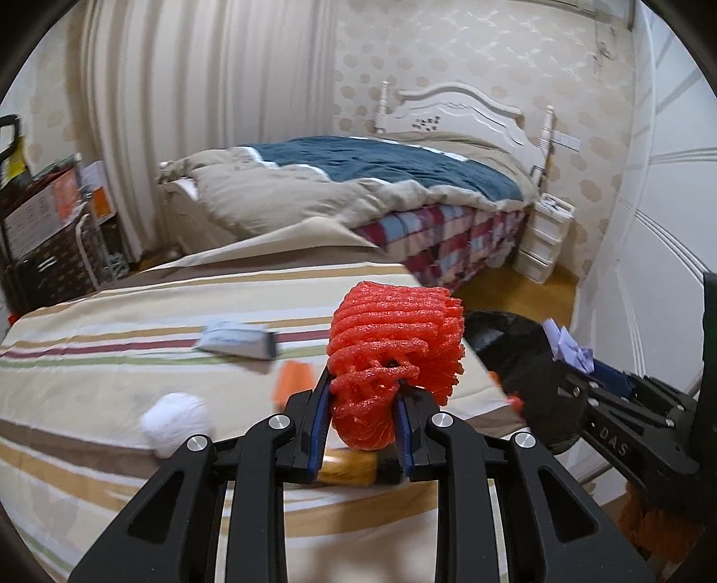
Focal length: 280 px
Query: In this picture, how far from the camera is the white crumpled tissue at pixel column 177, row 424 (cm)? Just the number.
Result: 14.7
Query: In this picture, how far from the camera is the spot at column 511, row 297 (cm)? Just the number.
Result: 146.2
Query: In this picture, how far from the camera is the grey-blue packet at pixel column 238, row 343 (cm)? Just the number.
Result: 22.3
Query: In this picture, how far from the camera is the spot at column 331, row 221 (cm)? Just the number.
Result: 38.3
